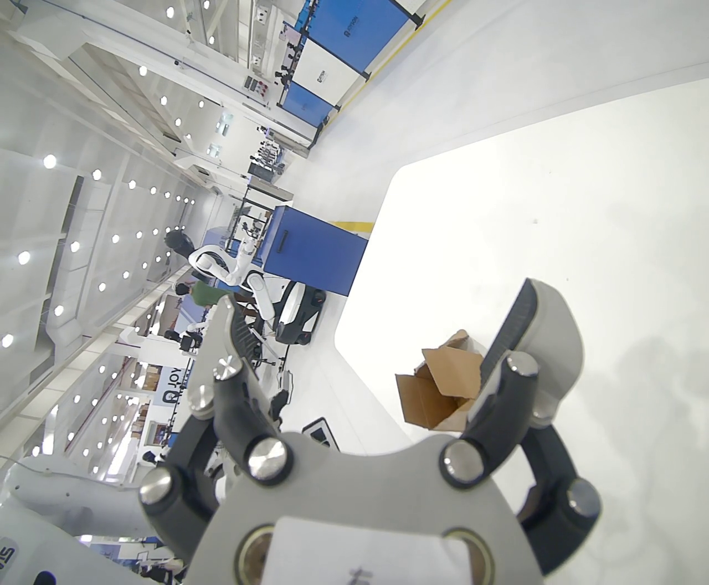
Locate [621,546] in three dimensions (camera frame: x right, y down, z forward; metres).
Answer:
(0.238, 0.245, 0.214)

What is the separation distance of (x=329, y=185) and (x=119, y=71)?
368.2cm

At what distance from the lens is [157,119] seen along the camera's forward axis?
5.087 metres

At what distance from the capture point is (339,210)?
3.255 meters

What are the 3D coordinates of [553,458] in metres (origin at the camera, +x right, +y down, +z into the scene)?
(0.053, 0.049, 0.071)

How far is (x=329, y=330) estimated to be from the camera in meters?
2.612

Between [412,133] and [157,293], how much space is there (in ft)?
21.764

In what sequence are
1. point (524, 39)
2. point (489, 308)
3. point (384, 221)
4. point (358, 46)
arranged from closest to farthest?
point (489, 308) < point (384, 221) < point (524, 39) < point (358, 46)

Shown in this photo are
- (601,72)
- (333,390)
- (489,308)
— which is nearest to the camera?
(489,308)

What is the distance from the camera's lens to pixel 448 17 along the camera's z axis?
2471mm

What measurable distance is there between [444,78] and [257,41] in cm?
466.5

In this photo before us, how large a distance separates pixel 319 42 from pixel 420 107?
9.295ft

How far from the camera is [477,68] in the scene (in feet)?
5.876

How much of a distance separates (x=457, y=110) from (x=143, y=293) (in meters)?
7.447

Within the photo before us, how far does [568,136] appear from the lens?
0.392m

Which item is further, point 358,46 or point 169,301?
point 169,301

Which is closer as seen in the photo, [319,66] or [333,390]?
[333,390]

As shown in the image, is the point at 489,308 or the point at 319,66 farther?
the point at 319,66

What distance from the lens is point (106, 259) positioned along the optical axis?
502.9 cm

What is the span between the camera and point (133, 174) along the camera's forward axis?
16.783ft

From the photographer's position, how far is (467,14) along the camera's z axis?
2.181 metres

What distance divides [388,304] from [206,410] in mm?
591

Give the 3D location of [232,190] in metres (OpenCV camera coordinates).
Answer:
(-3.133, -2.186, 6.304)
